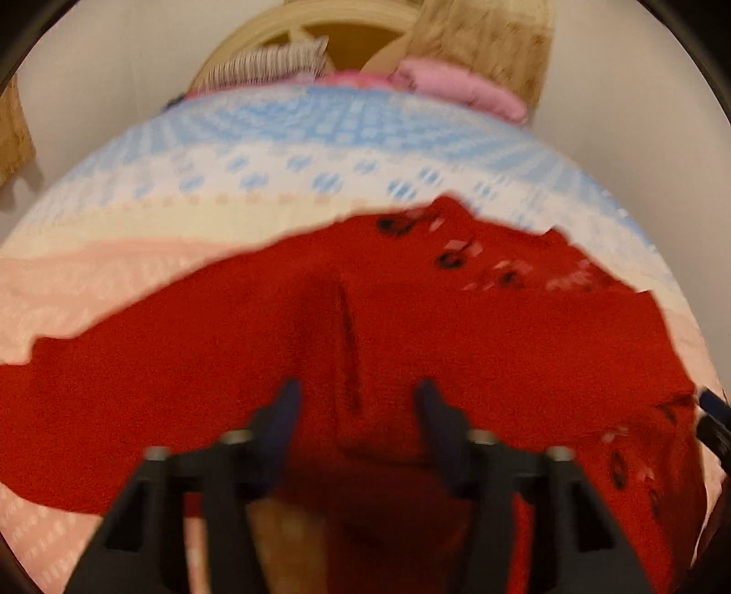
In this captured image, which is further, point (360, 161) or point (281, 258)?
point (360, 161)

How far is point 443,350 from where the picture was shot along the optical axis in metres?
0.135

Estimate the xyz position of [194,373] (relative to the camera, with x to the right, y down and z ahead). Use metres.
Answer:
(-0.079, 0.030, 0.118)

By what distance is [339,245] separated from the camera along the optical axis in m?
0.184

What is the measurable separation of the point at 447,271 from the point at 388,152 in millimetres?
230

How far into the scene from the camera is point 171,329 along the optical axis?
0.434 ft

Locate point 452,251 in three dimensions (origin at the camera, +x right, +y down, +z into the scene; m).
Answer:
(0.069, -0.043, 0.193)

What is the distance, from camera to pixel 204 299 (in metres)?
0.147

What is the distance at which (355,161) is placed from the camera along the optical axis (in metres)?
0.287

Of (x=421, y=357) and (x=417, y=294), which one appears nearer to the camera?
(x=421, y=357)

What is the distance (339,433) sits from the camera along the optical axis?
0.343ft

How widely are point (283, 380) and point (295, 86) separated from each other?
1.025 metres

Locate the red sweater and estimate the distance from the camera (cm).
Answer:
(457, 329), 14.4 cm

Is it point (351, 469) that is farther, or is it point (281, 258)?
point (281, 258)

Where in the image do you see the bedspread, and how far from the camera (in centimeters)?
(273,182), 24.3 centimeters

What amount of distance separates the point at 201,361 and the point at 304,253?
0.093 meters

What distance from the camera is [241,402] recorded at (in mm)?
109

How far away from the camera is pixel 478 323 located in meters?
0.148

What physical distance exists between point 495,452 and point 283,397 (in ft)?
0.249
